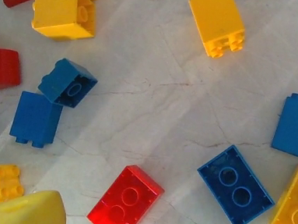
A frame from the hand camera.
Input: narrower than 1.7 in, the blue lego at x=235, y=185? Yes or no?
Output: Yes
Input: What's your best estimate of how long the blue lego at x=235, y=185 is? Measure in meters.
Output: 0.048 m end to end.
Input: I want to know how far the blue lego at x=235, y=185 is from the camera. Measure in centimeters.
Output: I'd estimate 21.2 cm.
